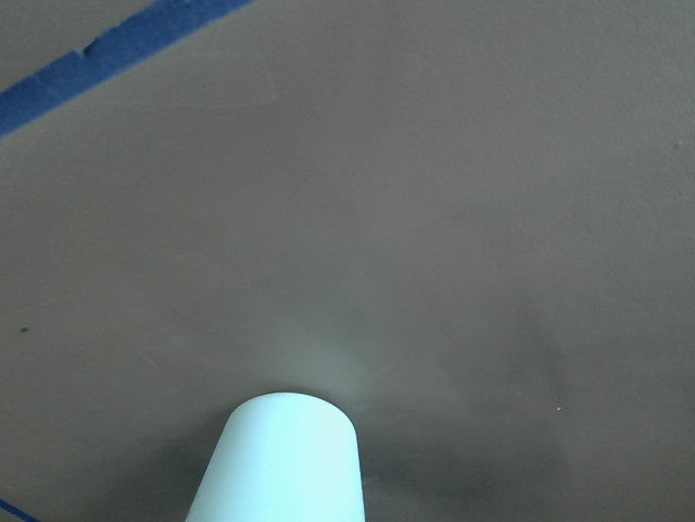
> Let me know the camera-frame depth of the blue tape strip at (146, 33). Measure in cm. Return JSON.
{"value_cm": 12.5}
